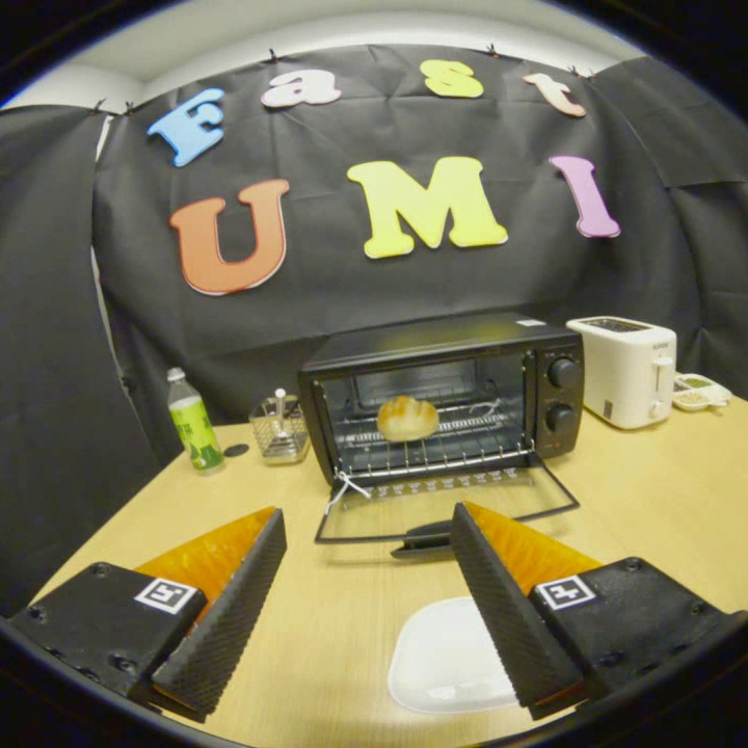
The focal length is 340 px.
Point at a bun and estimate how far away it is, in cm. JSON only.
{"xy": [407, 419], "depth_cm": 38.9}
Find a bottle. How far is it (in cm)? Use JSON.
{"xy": [193, 421], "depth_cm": 50.2}
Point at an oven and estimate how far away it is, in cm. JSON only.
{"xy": [448, 399], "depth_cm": 56.8}
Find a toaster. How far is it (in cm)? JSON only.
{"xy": [626, 369], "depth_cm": 37.4}
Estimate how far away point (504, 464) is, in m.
0.40
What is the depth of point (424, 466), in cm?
41.0
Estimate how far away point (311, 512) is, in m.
0.39
